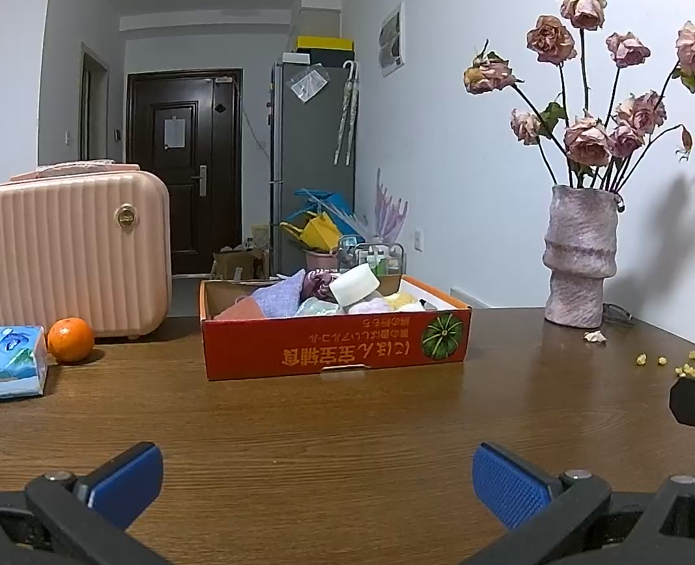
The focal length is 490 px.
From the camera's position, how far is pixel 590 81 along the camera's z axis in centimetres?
96.8

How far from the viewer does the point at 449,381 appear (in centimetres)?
54.0

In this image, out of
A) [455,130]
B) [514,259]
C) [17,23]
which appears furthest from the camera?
[17,23]

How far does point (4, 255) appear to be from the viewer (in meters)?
0.549

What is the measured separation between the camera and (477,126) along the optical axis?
1553mm

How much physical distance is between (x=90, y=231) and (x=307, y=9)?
364.9cm

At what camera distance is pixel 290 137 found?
3.084m

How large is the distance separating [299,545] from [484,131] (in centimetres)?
149.3

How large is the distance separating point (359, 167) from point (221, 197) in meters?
2.110

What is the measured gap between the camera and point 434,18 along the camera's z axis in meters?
1.804

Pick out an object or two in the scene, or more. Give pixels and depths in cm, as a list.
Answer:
- ribbed pink case (68, 256): 57.7 cm
- red box (335, 341): 54.5 cm

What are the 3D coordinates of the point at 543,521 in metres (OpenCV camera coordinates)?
(0.036, 0.041, 0.074)

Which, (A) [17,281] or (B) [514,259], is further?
(B) [514,259]

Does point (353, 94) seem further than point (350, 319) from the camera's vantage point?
Yes

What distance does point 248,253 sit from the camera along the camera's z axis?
434.6 centimetres

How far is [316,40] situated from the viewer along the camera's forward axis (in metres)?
3.115

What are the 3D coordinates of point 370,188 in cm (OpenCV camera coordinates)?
(14.1, -55.9, 286.9)

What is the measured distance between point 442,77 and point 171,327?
155.2 centimetres
